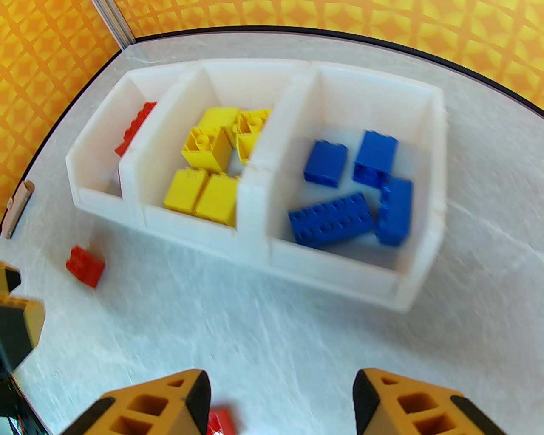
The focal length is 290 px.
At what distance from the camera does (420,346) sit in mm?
193

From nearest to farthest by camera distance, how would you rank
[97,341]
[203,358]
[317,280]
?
[317,280] → [203,358] → [97,341]

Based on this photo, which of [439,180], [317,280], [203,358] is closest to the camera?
[439,180]

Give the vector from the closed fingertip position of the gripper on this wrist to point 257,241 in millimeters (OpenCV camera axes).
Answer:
(-14, -43, 107)

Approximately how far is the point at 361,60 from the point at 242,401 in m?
0.419

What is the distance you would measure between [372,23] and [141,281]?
47.2 cm

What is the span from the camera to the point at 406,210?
0.202 metres

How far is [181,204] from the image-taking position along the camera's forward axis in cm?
23.8

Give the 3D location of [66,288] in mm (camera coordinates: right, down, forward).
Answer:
(-261, 68, 276)

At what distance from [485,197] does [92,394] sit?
46.5 centimetres

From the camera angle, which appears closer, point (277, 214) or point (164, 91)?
point (277, 214)

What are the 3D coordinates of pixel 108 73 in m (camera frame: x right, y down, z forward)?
(-0.367, -0.351, 0.460)

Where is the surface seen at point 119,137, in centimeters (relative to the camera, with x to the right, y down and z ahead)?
(-20.0, -12.4, 30.8)

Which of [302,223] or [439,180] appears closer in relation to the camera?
[439,180]

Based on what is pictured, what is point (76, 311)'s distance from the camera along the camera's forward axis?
0.855 feet

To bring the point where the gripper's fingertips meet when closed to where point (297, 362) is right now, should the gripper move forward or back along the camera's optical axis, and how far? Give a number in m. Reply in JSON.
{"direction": "forward", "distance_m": 0.118}

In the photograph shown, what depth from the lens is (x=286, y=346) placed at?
21.4cm

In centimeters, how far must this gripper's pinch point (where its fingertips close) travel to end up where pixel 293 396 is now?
13.5

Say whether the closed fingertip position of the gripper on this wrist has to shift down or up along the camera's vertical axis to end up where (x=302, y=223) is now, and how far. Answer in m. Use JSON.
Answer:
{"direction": "up", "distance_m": 0.057}

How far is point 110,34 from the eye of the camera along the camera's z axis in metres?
0.475

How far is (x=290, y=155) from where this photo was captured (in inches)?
7.85

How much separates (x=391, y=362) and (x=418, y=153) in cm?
18.1

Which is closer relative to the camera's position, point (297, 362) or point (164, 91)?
point (297, 362)

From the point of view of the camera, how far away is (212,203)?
0.763 ft

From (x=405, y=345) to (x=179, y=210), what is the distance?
0.220 meters

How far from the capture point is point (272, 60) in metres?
0.227

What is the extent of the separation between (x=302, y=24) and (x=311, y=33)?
23 millimetres
